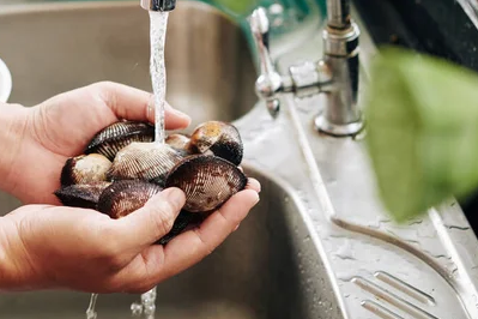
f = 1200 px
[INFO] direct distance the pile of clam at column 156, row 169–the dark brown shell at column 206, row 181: 0.052 metres.
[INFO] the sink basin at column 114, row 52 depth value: 1.169 metres.
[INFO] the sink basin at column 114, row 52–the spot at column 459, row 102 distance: 0.725 metres.
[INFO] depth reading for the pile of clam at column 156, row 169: 0.851 metres.
